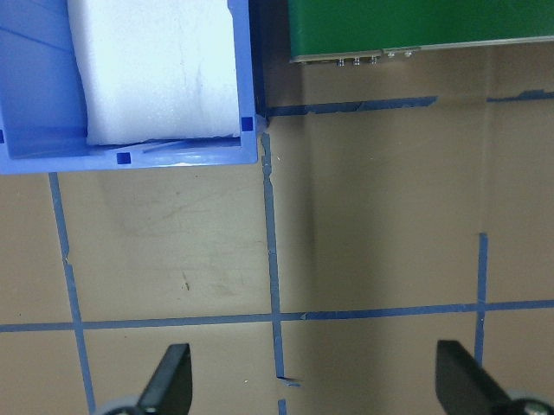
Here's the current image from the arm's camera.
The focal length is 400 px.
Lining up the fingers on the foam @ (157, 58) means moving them 13.4 centimetres left and 17.7 centimetres up.
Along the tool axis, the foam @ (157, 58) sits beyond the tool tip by 25.2 centimetres.
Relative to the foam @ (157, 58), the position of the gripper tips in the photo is lower.
